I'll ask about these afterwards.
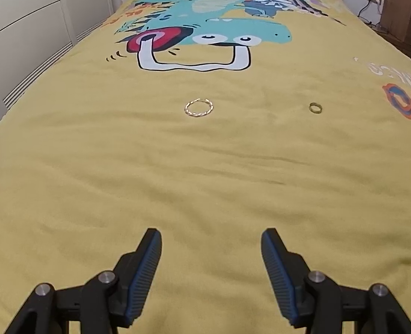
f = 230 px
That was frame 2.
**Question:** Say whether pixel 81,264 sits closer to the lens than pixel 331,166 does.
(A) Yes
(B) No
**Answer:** A

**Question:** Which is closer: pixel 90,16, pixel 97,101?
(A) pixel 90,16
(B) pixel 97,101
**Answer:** B

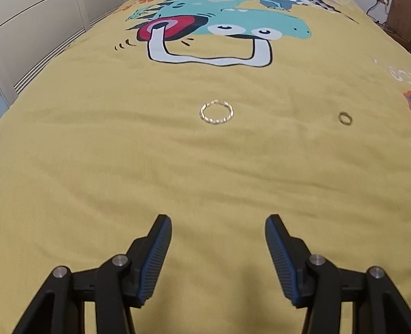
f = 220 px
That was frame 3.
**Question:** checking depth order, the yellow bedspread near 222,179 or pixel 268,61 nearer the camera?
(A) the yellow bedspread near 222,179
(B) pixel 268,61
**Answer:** A

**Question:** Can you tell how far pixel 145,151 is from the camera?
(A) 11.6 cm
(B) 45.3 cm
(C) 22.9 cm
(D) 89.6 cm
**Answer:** C

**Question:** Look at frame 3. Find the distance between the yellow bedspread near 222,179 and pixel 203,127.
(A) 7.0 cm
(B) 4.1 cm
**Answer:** A

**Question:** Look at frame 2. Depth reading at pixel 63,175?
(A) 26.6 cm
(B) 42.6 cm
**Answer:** A

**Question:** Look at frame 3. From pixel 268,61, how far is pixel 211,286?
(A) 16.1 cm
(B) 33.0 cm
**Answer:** B

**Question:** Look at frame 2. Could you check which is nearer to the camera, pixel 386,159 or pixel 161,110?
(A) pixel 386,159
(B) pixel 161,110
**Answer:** A

